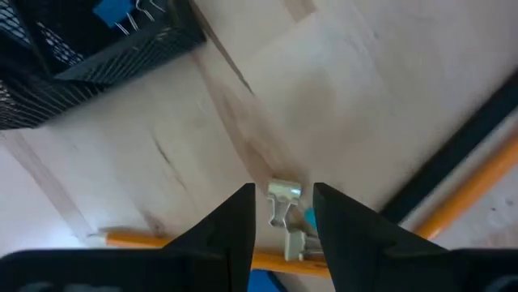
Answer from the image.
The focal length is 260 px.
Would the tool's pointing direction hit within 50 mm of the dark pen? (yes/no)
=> no
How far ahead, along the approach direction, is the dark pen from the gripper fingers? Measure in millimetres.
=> 12 mm.
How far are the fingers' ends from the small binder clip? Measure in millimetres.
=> 27 mm away.
